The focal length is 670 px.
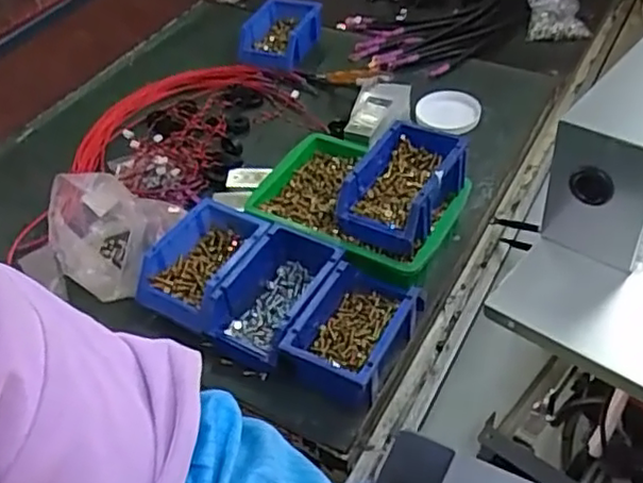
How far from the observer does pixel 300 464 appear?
315 mm

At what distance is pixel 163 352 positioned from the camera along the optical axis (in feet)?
0.996

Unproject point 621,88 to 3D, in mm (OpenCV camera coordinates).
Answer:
(218, -111, 486)

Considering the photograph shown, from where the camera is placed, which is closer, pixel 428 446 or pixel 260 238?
pixel 428 446

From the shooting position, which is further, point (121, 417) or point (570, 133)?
point (570, 133)

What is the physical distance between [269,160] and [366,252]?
0.281 m

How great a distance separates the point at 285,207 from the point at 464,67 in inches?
19.73

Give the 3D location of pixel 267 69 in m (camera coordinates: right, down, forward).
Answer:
(-0.096, -0.302, 1.174)

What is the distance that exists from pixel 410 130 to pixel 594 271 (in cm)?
38.7

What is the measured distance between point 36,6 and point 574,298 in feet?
6.241

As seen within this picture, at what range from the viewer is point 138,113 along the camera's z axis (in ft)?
3.611

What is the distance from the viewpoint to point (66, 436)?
0.230 meters

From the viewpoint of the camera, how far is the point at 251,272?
816 mm

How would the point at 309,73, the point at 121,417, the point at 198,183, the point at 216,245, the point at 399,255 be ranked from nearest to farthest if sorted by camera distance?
the point at 121,417 < the point at 399,255 < the point at 216,245 < the point at 198,183 < the point at 309,73

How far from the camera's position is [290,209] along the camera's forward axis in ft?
2.870

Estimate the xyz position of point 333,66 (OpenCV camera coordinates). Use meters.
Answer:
(0.021, -0.314, 1.195)

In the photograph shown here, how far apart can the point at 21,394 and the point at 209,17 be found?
1.289 metres

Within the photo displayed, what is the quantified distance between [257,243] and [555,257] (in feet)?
1.312

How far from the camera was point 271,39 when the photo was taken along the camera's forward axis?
4.043 feet

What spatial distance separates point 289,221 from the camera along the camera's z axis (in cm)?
83.3

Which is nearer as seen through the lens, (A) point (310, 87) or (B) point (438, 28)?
(A) point (310, 87)

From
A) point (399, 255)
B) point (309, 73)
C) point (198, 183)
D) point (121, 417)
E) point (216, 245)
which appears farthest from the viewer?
point (309, 73)

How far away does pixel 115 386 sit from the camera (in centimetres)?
26.9
